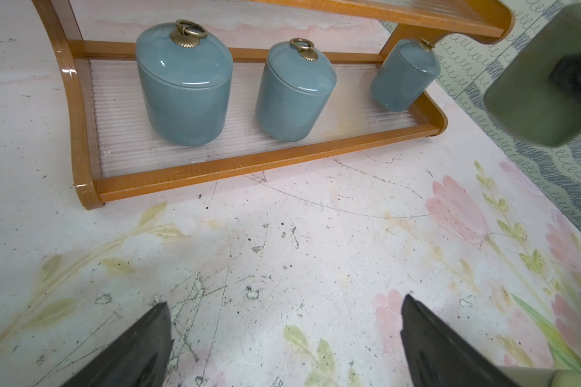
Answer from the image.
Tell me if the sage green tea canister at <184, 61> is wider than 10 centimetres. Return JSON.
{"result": false}
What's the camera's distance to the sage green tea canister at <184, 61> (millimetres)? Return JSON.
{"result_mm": 184}
